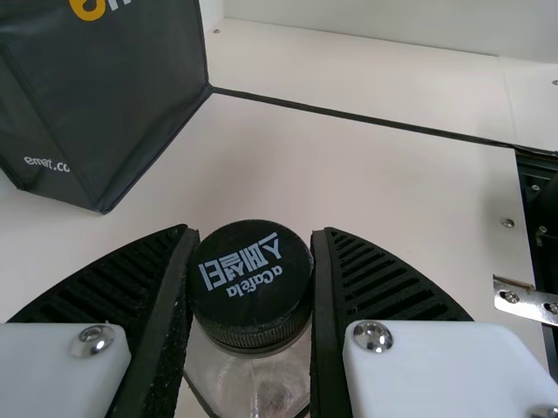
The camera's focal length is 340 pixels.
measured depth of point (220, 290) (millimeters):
102
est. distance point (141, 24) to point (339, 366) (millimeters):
408
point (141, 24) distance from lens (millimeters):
366
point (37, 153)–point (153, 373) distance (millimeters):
374
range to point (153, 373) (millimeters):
68
